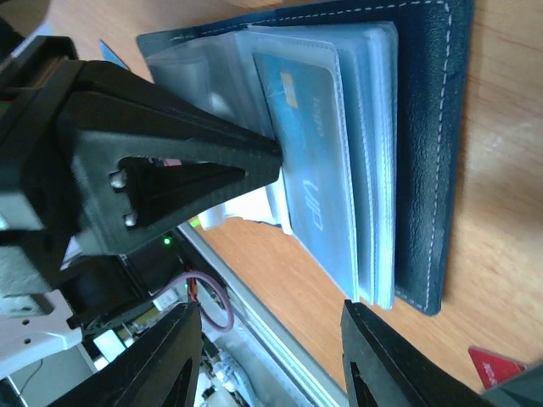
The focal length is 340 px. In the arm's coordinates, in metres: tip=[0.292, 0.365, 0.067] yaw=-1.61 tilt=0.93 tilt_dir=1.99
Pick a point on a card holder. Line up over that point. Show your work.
Card holder: pixel (433, 27)
Going straight down, the gripper lands at: (361, 247)
Offset right in the picture ≈ -0.006 m, after correcting for the viewing angle (in raw pixels, the point is right of the landing spot)
Offset up in the picture ≈ 0.066 m
Picture right, in the arm's axes = (cos(yaw), sin(yaw)) = (cos(-1.61), sin(-1.61)) = (-0.039, -0.999)
Picture up, in the arm's axes = (-sin(yaw), cos(yaw)) = (0.999, -0.039)
Move = offset right × picture right + offset up × picture up = -0.006 × (-0.039, -0.999) + 0.066 × (0.999, -0.039) = (0.066, 0.003) m
New position = tip + move = (0.292, 0.365) + (0.066, 0.003) = (0.358, 0.368) m
Length of the move = √(0.066² + 0.003²) = 0.066 m
Lined up already (within 0.02 m)? 0.066 ≥ 0.02, so no
